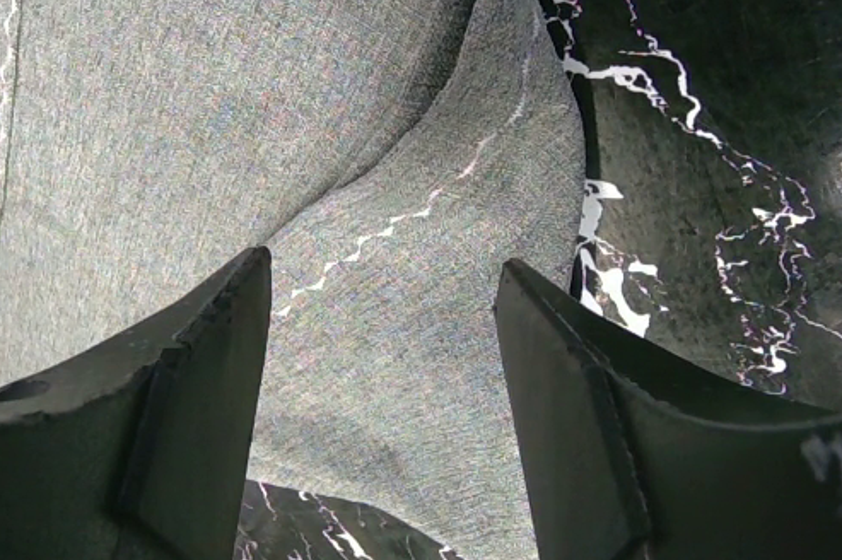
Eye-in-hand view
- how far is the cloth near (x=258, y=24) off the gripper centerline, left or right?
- left by 3.8 centimeters
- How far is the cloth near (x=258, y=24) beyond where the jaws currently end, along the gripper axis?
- 9.5 centimeters
